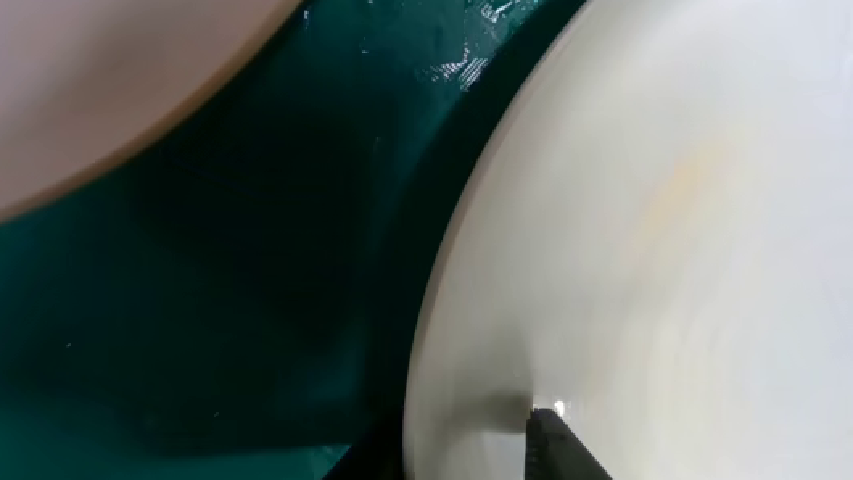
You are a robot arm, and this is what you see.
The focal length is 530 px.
Q1. How far forward of the tool tip is the white plate seen at (710, 271), along the tool axis?
A1. 2.5 centimeters

Q2. How much up-down offset separates the white plate seen at (710, 271) from the TCP's approach line in the tool frame?
A2. 2.0 centimeters up

Q3. The white plate seen at (710, 271) sits on which side of the fingers, left or right?
A3. right

